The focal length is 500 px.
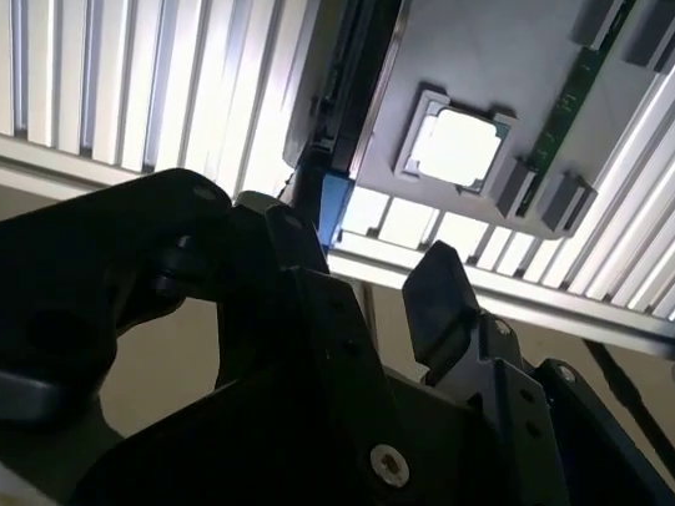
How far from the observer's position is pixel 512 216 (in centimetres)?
31.8

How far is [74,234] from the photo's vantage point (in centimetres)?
8.2

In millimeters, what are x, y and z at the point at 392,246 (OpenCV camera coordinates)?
(40, -5, 363)

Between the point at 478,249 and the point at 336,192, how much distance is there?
0.223 m

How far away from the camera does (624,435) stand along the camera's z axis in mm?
97

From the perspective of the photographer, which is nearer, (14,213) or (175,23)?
(175,23)

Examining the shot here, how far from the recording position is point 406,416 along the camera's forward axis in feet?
0.275

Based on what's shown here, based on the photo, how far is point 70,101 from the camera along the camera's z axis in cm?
31.6

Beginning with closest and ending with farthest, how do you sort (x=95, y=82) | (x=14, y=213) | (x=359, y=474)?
(x=359, y=474), (x=95, y=82), (x=14, y=213)

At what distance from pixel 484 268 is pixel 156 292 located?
312mm

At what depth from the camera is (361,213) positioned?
1.150 ft

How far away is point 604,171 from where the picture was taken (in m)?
0.331

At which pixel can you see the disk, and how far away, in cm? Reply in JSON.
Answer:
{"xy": [353, 74], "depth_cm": 15.3}

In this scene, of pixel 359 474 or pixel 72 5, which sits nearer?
pixel 359 474

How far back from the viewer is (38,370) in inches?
2.45

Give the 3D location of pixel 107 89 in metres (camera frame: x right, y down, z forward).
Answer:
(-0.144, -0.103, 0.311)

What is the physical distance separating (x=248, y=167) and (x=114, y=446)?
288 millimetres

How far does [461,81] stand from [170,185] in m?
0.237
